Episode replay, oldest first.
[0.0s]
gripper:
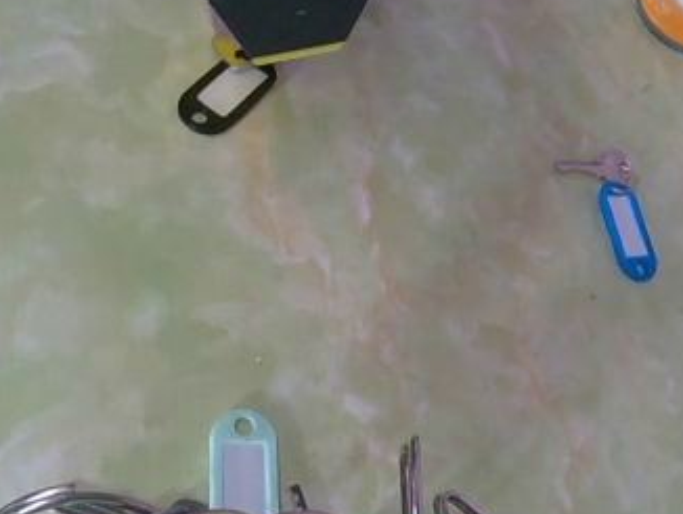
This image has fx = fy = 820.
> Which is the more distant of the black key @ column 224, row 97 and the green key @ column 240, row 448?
The black key
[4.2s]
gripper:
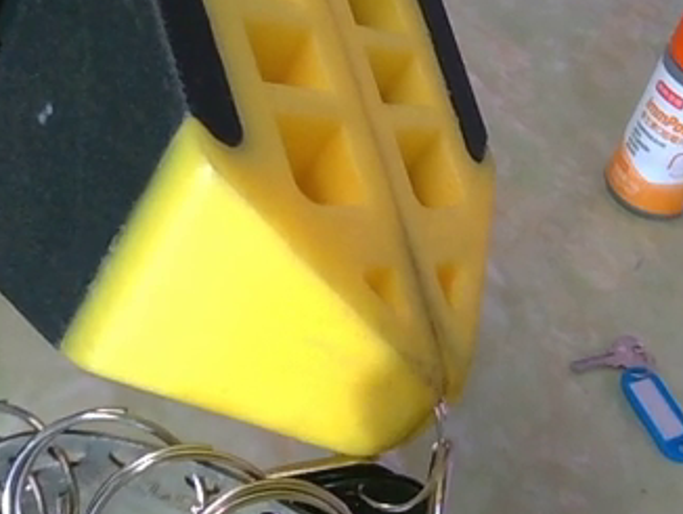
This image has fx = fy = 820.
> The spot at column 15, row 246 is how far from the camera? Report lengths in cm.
9.9 centimeters
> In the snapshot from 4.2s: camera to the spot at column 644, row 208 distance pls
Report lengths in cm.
44.7 centimeters
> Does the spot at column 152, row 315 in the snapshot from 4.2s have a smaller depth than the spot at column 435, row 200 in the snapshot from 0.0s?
Yes
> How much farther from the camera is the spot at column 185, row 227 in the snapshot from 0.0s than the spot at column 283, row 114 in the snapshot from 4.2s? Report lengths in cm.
21.3 centimeters
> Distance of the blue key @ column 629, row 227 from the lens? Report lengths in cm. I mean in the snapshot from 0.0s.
36.4 centimeters
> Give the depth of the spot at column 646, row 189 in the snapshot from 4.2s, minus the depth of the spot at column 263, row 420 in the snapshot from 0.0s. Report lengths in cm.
16.5 centimeters
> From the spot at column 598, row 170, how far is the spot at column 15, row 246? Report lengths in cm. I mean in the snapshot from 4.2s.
42.6 centimeters
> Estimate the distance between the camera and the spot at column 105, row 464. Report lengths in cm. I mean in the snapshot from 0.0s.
25.5 centimeters
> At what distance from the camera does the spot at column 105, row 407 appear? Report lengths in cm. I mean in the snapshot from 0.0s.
26.2 centimeters
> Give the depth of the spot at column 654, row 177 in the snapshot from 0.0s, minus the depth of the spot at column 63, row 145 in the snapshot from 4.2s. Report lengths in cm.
29.9 centimeters
